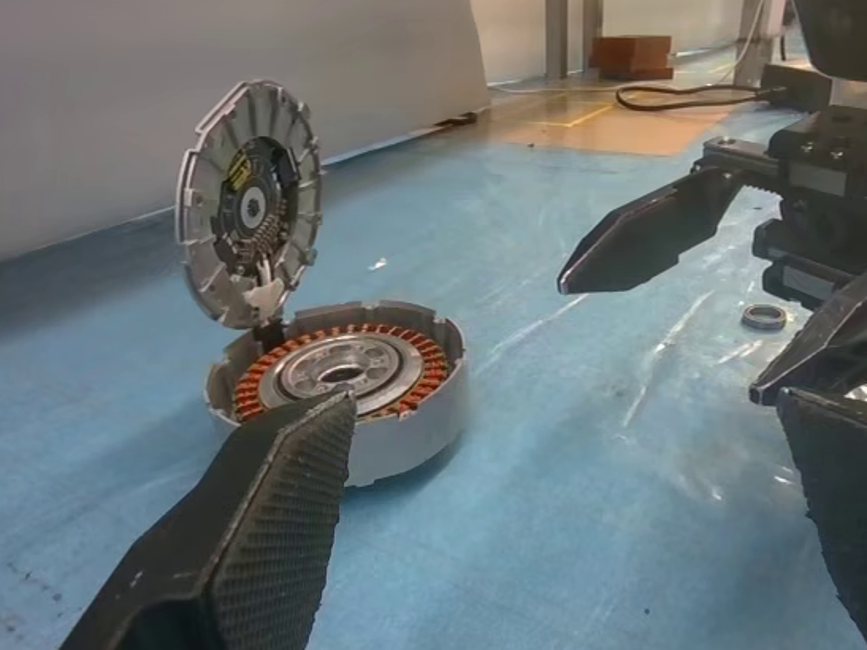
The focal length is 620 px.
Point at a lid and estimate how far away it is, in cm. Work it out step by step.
Location: (249, 184)
Opposite edges: (248, 81), (248, 327)
Size in pixels = 327 − 81 = 246 px
True size ≈ 8.8 cm
Depth = focal length × true size ÷ size in pixels = 620 × 8.8 ÷ 246 = 22.2 cm
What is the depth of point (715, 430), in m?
0.227
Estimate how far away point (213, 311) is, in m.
0.215
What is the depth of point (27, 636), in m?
0.169
